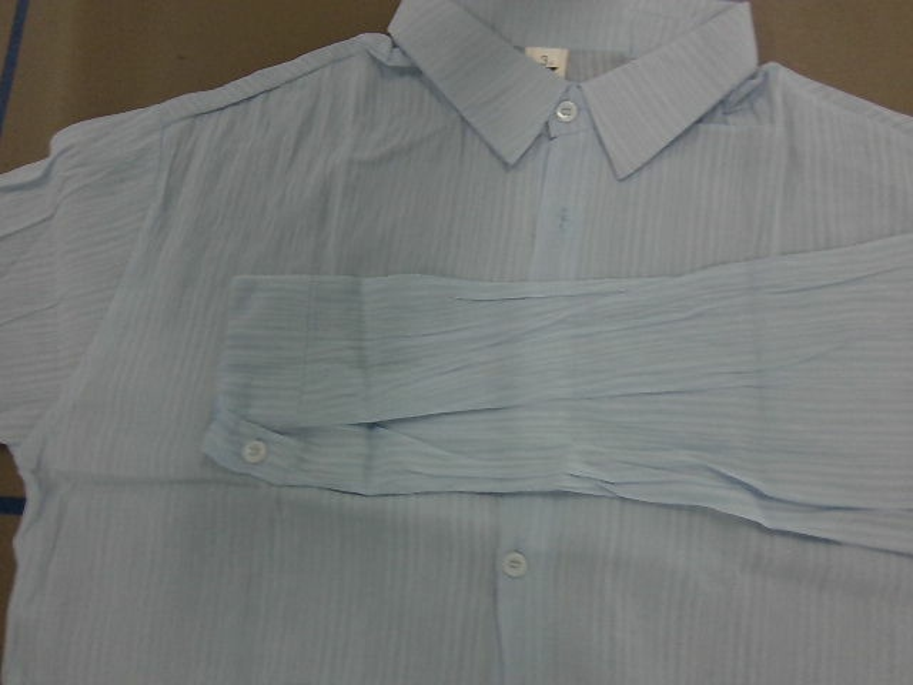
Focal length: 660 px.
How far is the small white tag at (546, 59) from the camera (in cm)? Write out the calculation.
Physical span ≈ 2.1 cm
Edge pixels: (531, 58), (565, 62)
Span in pixels = √((565 − 531)² + (62 − 58)²) = 34 px
Distance = focal length × physical span / span in pixels = 660 × 2.1 / 34 = 40.8 cm
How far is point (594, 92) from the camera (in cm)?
38.7
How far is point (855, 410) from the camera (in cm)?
33.7
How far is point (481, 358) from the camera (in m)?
0.360
